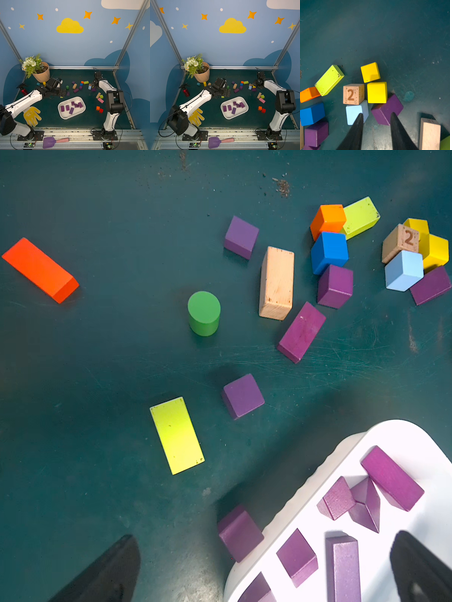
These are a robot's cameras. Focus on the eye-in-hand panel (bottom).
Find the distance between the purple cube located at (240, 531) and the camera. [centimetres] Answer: 20.7
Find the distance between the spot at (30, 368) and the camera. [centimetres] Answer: 24.6
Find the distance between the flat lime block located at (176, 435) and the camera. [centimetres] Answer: 23.1
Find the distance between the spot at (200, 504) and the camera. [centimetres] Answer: 23.5
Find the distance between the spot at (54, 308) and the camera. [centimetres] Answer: 25.9
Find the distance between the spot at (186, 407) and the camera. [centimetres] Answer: 23.7
